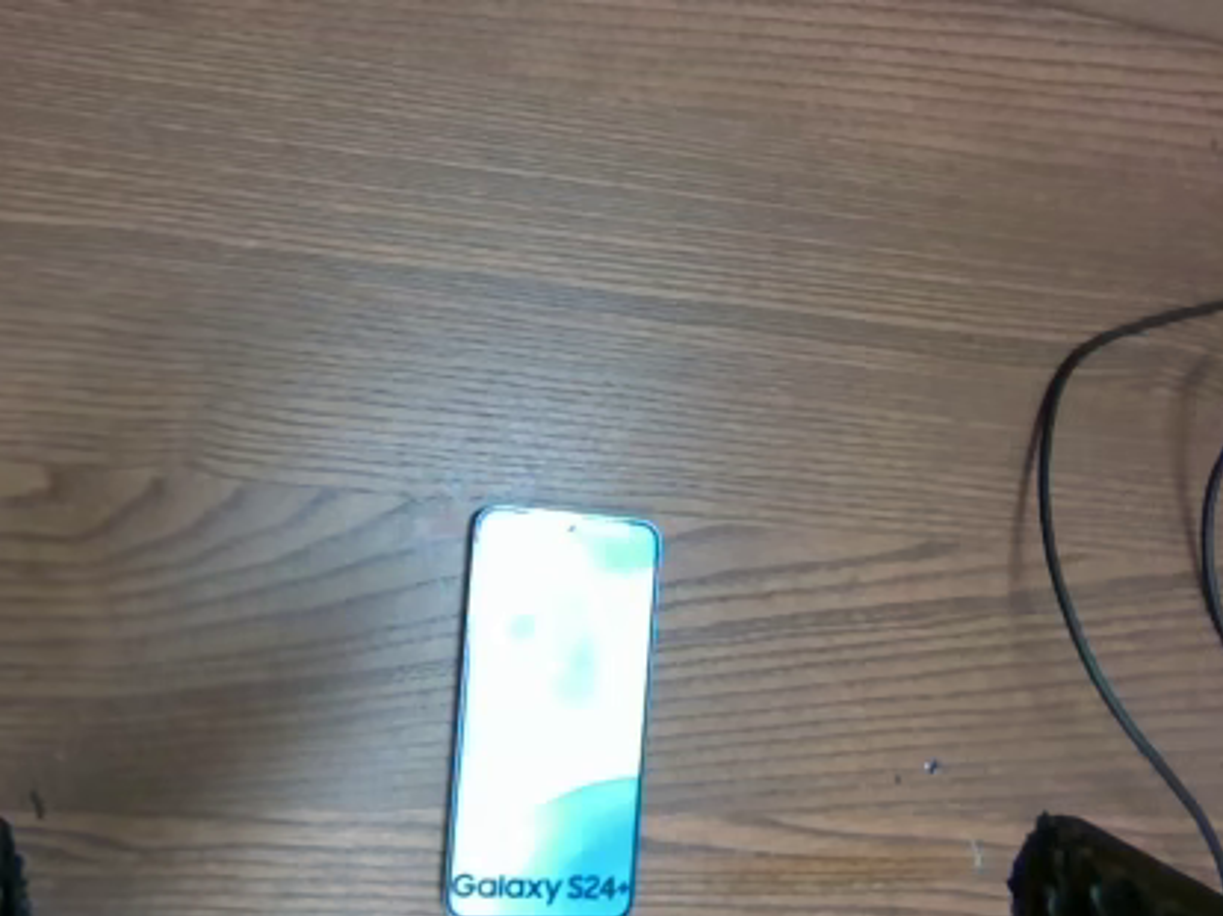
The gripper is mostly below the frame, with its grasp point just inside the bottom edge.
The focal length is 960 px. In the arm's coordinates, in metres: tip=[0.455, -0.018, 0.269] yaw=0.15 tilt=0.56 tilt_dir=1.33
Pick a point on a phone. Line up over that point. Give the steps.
Phone: pixel (562, 565)
Spot straight below the gripper: (316, 665)
Error right in the picture ≈ 0.093 m
Error up in the picture ≈ 0.039 m
Picture right, in the arm's axes = (cos(yaw), sin(yaw)) = (cos(0.15), sin(0.15)) = (0.989, 0.149)
Picture up, in the arm's axes = (-sin(yaw), cos(yaw)) = (-0.149, 0.989)
Move = error right × picture right + error up × picture up = 0.093 × (0.989, 0.149) + 0.039 × (-0.149, 0.989) = (0.086, 0.052) m
Goal = tip + move = (0.455, -0.018) + (0.086, 0.052) = (0.541, 0.034) m
Length of the move = √(0.086² + 0.052²) = 0.100 m
Lined up to begin with (within 0.02 m)? 0.100 ≥ 0.02, so no
